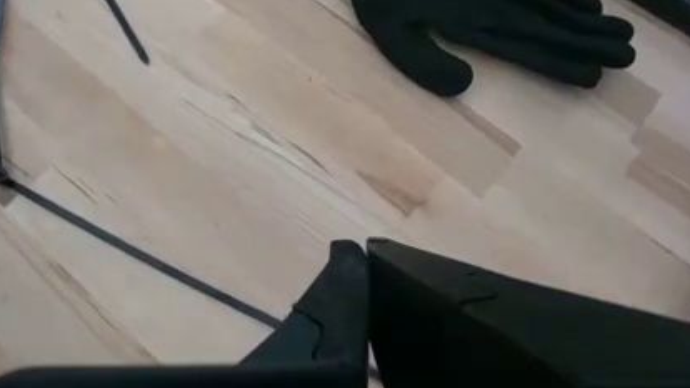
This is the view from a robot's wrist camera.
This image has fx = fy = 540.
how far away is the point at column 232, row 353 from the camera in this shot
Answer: About 27.2 centimeters
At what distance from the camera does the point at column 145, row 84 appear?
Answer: About 31.8 centimeters
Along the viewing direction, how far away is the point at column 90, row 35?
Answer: About 32.5 centimeters
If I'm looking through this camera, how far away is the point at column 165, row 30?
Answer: About 33.1 centimeters
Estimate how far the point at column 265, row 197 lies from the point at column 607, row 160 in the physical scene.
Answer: About 20.2 centimeters
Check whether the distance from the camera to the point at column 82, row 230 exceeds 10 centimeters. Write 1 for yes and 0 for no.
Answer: 1
